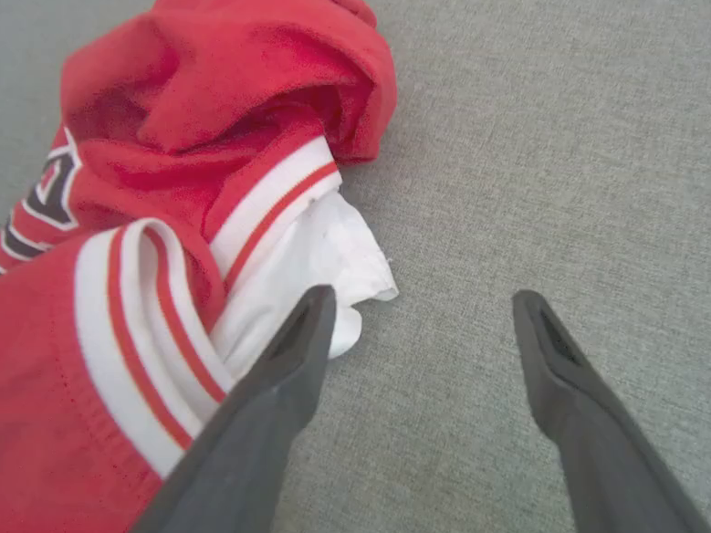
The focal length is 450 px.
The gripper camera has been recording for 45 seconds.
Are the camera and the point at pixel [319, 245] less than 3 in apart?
nope
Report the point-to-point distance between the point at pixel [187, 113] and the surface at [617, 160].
My estimate is 6.0 in.
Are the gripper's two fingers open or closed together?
Open
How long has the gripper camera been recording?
45 seconds
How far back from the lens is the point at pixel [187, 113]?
Estimated at 5.4 in.
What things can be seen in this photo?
Red fabric with red-and-white striped trim, a piece of white material, two dark gripper fingers and a grey surface.
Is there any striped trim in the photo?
Yes, there is striped trim on the fabric.
